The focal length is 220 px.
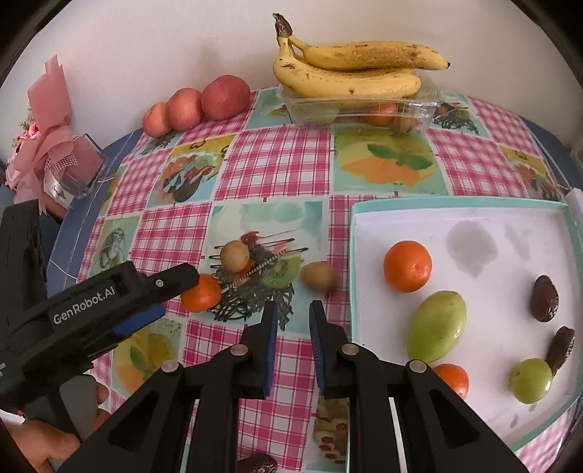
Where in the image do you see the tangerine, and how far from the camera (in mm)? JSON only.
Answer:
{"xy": [202, 292], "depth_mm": 163}

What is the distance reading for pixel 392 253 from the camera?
14.0 cm

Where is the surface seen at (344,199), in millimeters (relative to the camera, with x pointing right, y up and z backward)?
(48, 45, -191)

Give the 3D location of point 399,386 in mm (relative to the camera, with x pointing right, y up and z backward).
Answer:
(37, -47, -60)

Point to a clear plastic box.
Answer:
(419,107)

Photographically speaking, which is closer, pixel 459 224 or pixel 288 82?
pixel 459 224

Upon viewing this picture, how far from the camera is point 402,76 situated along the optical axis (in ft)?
0.54

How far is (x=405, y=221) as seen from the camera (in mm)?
166

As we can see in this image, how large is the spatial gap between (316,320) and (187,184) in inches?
9.31

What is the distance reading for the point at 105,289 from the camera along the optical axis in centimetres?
7.3

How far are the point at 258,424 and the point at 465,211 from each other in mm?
248

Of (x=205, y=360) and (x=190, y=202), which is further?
(x=190, y=202)

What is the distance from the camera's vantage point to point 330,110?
0.657ft

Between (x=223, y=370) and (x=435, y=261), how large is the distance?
0.17 meters

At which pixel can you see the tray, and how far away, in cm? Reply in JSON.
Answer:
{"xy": [455, 205], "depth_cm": 14.5}

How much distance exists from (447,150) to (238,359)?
0.905 ft

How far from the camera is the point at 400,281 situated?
0.14 metres

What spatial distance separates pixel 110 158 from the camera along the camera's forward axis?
1.282 feet

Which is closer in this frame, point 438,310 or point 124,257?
point 438,310

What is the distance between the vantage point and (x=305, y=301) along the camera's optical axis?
17.2cm
